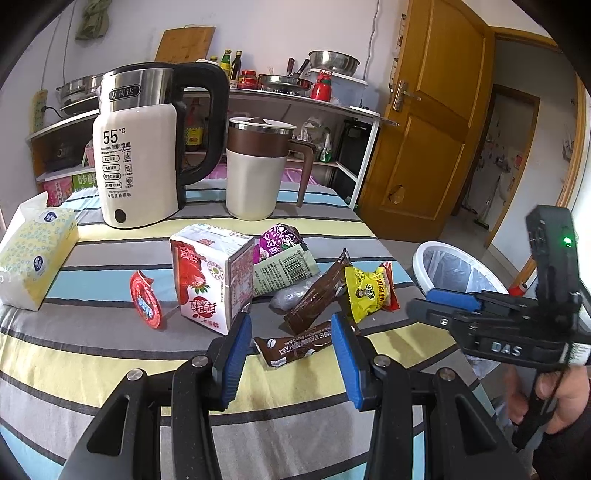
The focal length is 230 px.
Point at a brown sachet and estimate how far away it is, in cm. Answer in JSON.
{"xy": [325, 289], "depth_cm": 19.4}
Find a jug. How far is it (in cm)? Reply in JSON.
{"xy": [259, 144], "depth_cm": 24.6}
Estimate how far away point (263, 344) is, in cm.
15.6
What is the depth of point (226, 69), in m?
0.843
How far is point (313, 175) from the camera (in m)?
1.343
